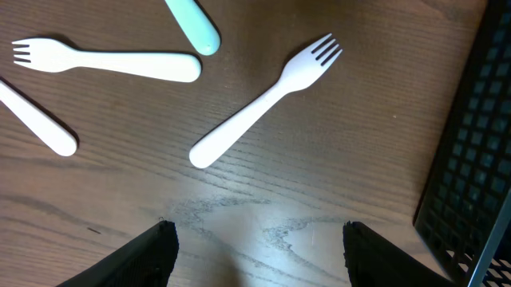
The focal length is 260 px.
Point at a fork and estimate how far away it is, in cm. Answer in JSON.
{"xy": [306, 67], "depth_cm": 20.7}
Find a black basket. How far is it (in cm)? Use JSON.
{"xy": [464, 216], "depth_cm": 18.3}
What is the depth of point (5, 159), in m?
0.24
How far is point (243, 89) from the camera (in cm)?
22.1
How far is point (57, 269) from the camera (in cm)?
26.9
